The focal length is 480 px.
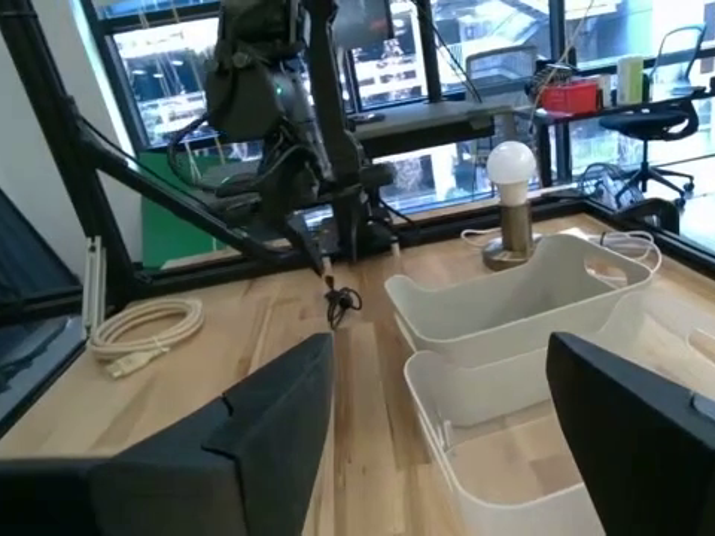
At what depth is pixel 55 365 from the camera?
61.3 cm

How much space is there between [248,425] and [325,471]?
1.020ft

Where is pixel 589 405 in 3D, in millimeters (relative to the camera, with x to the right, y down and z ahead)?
(42, 25, 83)

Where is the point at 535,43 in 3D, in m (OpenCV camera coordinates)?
(1.298, -1.635, 3.405)

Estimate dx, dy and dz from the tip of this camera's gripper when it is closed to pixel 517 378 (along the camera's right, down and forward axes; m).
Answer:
(0.095, 0.062, 0.233)

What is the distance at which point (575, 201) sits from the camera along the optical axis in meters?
0.760

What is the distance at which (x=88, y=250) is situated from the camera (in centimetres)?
72.8

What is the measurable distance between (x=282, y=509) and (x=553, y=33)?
401.7 cm

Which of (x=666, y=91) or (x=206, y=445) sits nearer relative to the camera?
(x=206, y=445)

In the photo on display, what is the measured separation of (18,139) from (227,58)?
315.3cm

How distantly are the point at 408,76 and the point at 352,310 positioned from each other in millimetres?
3014

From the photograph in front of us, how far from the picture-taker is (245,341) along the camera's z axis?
0.568m

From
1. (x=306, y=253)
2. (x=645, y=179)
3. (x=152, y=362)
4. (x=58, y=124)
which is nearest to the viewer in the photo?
(x=306, y=253)

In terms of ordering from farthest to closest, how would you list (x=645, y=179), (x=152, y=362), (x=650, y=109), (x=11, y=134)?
(x=645, y=179) → (x=11, y=134) → (x=650, y=109) → (x=152, y=362)

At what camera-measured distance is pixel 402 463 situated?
340mm

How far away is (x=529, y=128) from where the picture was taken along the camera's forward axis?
8.709 ft

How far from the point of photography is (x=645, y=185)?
3290 mm

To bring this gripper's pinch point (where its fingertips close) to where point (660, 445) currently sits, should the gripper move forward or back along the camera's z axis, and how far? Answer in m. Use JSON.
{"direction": "back", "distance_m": 0.044}

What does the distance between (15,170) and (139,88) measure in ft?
3.137

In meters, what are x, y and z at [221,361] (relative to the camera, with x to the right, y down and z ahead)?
(-0.146, 0.101, 0.538)

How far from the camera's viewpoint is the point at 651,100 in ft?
7.325

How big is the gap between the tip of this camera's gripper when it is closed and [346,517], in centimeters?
24.7

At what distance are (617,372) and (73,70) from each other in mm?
3774

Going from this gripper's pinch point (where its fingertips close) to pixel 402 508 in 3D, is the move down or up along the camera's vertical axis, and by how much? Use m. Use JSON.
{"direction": "down", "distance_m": 0.135}

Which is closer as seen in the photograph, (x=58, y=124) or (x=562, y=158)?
(x=58, y=124)

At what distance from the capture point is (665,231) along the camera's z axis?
592 mm

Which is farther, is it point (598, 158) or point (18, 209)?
point (598, 158)
